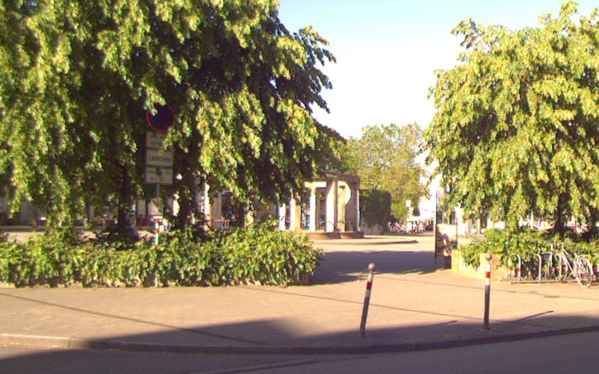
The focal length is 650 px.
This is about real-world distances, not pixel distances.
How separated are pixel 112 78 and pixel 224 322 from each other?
6.11 m

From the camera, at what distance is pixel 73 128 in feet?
43.7

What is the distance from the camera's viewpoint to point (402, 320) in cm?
982

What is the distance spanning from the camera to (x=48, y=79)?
1246 centimetres

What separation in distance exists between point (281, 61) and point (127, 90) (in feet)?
11.3

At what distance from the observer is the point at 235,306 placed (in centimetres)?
1073

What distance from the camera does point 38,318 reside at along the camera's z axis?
964 centimetres

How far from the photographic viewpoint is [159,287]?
43.8 feet

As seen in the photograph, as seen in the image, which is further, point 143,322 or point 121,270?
point 121,270

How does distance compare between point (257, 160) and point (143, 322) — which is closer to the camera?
point (143, 322)

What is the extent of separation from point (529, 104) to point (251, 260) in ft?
24.0

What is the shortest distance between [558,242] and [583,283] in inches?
61.5

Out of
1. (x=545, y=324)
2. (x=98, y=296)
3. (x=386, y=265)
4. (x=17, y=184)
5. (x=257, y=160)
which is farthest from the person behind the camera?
(x=386, y=265)

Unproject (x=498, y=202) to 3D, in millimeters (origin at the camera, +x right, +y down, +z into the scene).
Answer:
(5039, 375, 16013)

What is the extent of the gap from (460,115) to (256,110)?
16.9 feet

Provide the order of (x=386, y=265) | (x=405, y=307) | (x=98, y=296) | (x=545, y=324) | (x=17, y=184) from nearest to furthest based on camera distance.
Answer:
1. (x=545, y=324)
2. (x=405, y=307)
3. (x=98, y=296)
4. (x=17, y=184)
5. (x=386, y=265)

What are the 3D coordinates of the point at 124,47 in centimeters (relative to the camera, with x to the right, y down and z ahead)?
(-322, -251, 1304)

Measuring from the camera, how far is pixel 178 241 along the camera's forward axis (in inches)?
554

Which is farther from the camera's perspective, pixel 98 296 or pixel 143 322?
pixel 98 296

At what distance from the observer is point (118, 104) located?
13.5 metres

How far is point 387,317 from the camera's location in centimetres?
987

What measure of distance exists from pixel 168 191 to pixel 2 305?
4.86m

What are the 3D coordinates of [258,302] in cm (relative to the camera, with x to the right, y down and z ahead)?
(-65, 189, 1115)
